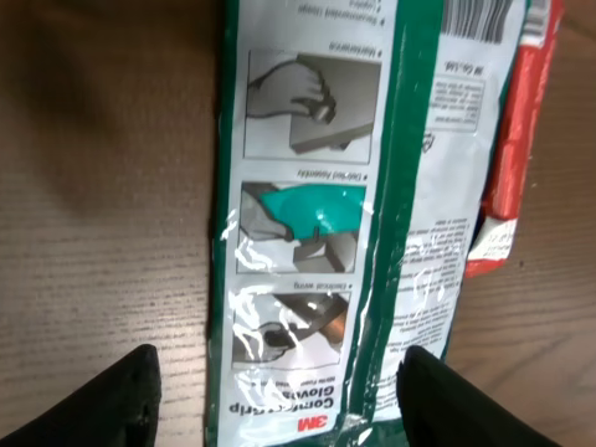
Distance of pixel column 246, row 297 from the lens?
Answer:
About 16.7 cm.
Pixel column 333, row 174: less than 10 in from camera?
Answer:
Yep.
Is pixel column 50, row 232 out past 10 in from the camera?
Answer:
Nope.
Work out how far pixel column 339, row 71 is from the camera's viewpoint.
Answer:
I'd estimate 15.1 cm.
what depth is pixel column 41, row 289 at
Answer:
I'd estimate 14.8 cm.
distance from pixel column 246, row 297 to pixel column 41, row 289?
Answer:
Just about 7.9 cm.
